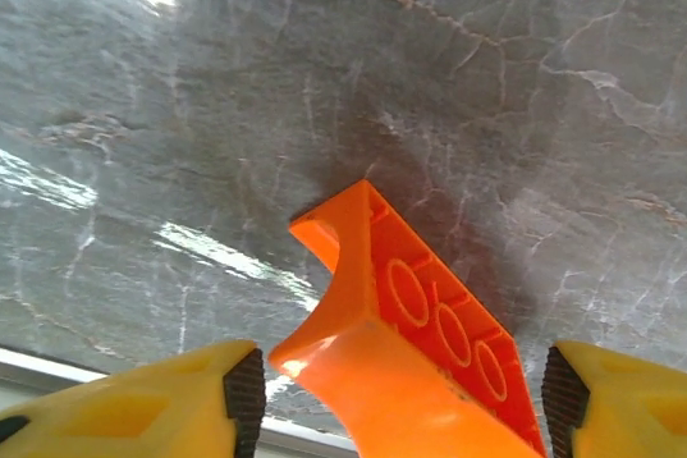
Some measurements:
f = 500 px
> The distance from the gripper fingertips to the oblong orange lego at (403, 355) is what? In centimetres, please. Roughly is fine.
2
